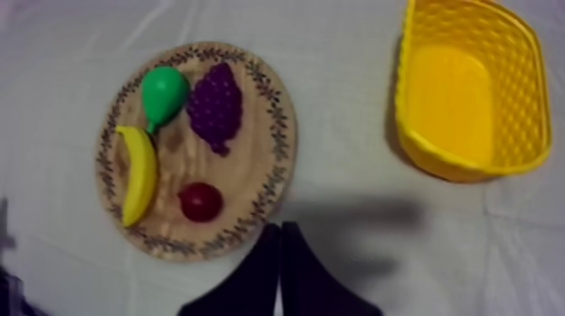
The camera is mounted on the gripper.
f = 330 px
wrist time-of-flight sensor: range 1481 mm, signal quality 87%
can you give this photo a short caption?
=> toy fruit on a round board beside a basket
Is the separation between the pear located at column 163, row 91 and the camera under 100 cm?
=> Yep
Report the point-to-point distance between the empty yellow basket located at column 514, row 109 and the wooden board located at column 251, row 172.
=> ~34.5 cm
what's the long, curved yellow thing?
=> a toy banana
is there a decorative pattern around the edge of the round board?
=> yes, a leafy one
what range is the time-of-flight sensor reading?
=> the time-of-flight sensor is reading 1481 mm.
